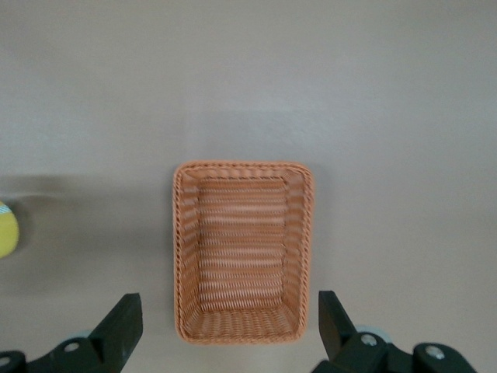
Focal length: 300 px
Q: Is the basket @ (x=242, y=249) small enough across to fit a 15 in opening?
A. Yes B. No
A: A. Yes
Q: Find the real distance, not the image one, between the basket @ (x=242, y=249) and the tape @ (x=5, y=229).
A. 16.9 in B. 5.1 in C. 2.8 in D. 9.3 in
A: A. 16.9 in
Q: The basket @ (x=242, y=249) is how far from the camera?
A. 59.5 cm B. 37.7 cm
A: A. 59.5 cm
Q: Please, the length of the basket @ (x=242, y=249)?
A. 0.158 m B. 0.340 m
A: B. 0.340 m
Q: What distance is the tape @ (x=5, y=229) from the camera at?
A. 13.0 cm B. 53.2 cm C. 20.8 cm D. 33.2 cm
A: B. 53.2 cm
